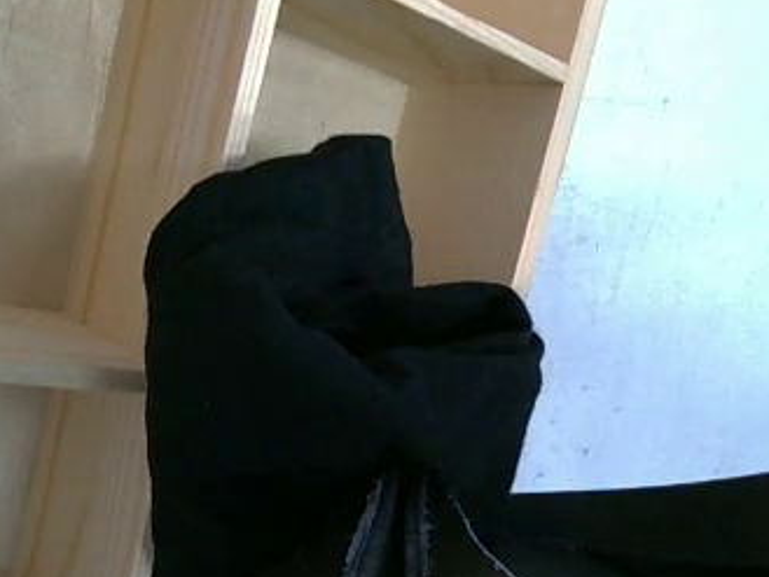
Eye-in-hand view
Give me the fingertip distance to the black cloth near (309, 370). Measure in m. Number only. 0.031
